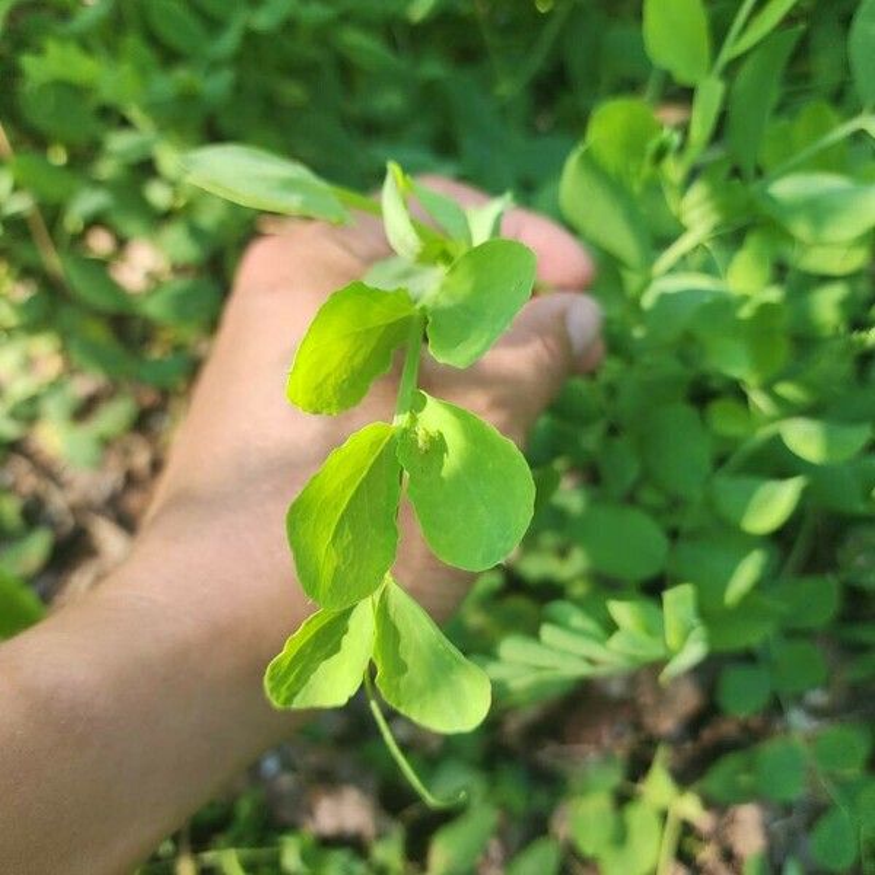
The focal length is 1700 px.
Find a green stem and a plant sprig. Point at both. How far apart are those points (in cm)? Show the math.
Green stem: pixel (404, 759), depth: about 38.3 cm
Plant sprig: pixel (395, 454), depth: about 33.5 cm
Offset in the image plane: about 6.9 cm
Depth offset = 38.3 - 33.5 = 4.8 cm
Distance = sqrt(offset in the image plane^2 + depth offset^2) = sqrt(6.9^2 + 4.8^2) = 8.4 cm
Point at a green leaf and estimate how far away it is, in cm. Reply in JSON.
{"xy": [347, 519], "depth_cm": 32.9}
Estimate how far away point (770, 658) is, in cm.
46.4
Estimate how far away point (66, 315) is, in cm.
55.9
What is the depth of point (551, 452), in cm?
48.1
